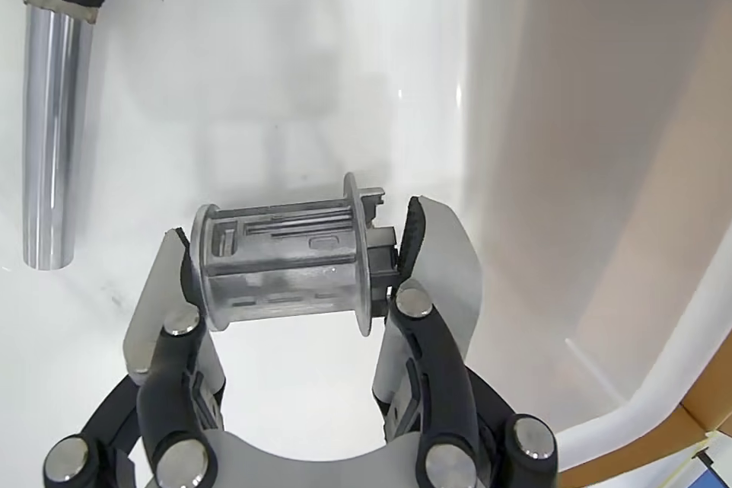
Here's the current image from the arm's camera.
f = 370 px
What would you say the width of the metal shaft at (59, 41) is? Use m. 0.017
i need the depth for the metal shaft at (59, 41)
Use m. 0.106
